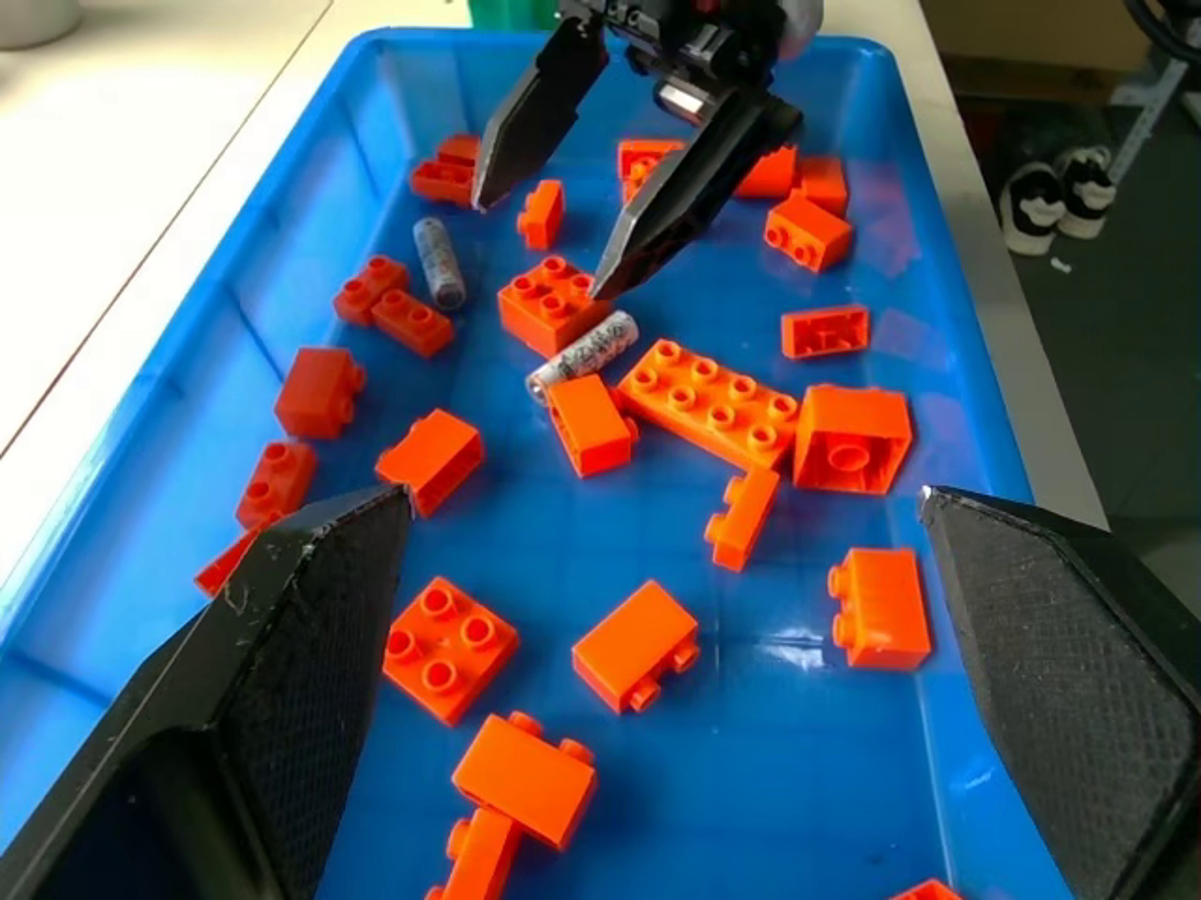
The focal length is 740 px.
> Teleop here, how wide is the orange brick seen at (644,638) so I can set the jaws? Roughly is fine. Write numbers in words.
Two centimetres
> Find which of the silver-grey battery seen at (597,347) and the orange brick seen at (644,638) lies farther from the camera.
The silver-grey battery
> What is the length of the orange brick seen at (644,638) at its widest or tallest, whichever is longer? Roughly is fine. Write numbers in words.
Three centimetres
